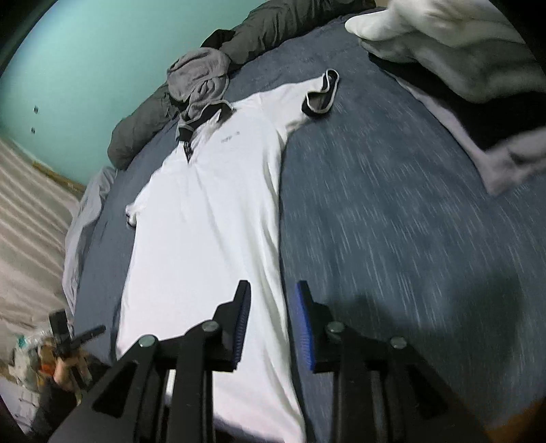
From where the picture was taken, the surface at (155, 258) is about 39.2 centimeters away.
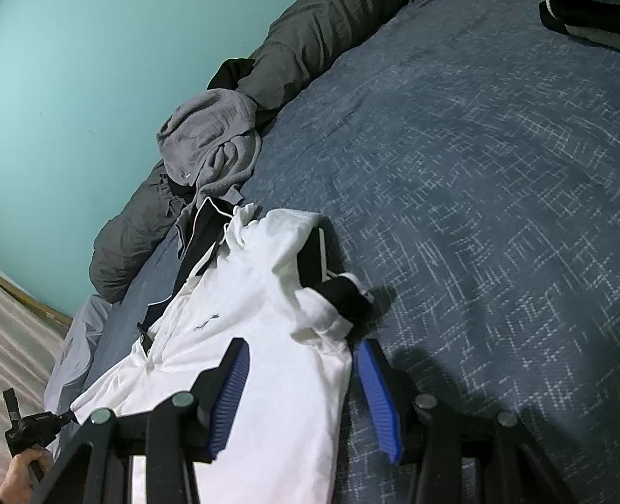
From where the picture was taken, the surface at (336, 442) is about 11.5 centimeters away.
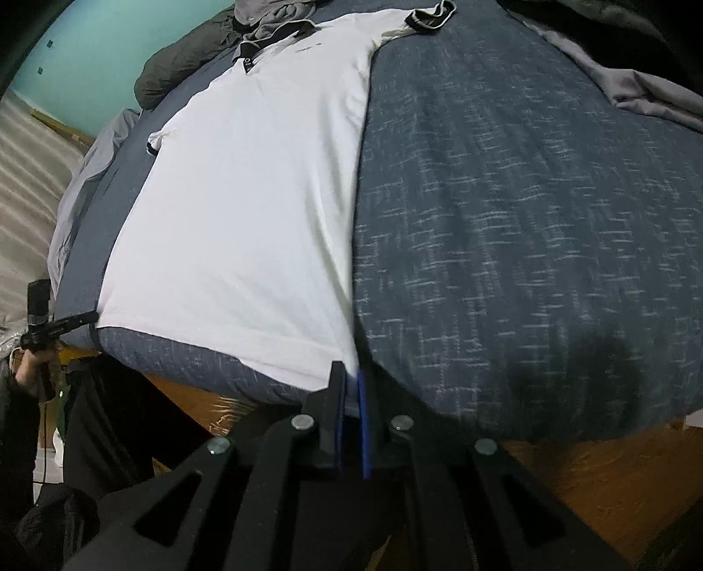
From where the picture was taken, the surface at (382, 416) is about 8.8 centimeters away.
